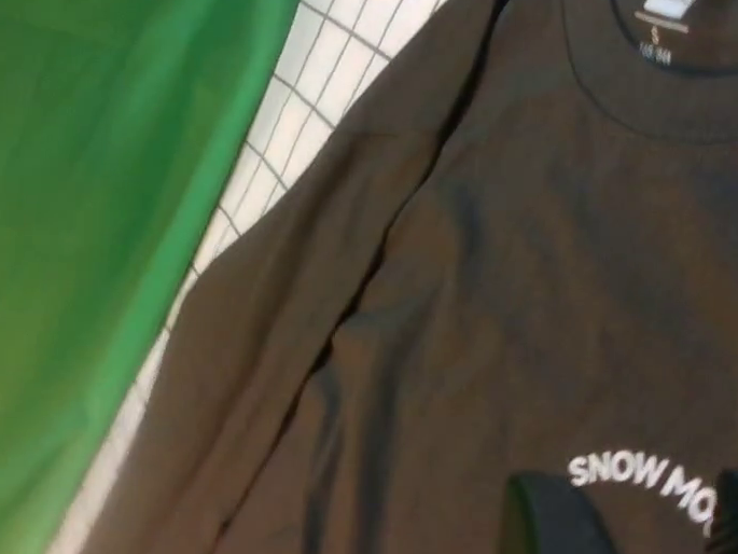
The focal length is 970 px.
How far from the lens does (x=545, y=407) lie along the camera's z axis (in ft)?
1.139

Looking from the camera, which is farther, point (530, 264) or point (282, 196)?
point (282, 196)

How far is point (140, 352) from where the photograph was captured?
0.707 m

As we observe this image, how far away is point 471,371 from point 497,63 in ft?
0.474

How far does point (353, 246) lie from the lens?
1.640ft

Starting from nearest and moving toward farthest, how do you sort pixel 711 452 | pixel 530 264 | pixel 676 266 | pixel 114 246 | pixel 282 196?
pixel 711 452
pixel 676 266
pixel 530 264
pixel 282 196
pixel 114 246

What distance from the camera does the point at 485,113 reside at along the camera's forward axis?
43.9 cm

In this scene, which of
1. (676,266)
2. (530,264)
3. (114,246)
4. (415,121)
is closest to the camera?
(676,266)

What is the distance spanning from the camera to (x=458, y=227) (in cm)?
42.8

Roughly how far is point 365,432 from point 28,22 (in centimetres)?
35.0

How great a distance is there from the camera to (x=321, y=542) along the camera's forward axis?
0.437 m

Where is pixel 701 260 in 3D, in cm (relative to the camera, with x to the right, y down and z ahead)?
(10.2, -0.5, 31.1)

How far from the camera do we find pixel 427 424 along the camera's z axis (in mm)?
401

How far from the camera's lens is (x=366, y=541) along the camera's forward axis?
0.407m

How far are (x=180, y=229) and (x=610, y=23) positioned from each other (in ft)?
1.237

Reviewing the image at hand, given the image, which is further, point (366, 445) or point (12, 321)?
point (12, 321)

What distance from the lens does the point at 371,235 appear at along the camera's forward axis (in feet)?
1.602

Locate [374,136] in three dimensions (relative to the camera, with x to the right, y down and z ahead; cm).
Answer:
(0.3, -7.4, 51.4)

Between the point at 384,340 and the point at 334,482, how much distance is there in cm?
6.9

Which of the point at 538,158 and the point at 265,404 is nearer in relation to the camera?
the point at 538,158

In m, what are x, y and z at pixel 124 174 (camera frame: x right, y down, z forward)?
(-0.166, -0.070, 0.654)

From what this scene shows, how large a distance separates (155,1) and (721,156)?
1.360ft

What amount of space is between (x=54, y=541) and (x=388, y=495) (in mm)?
443
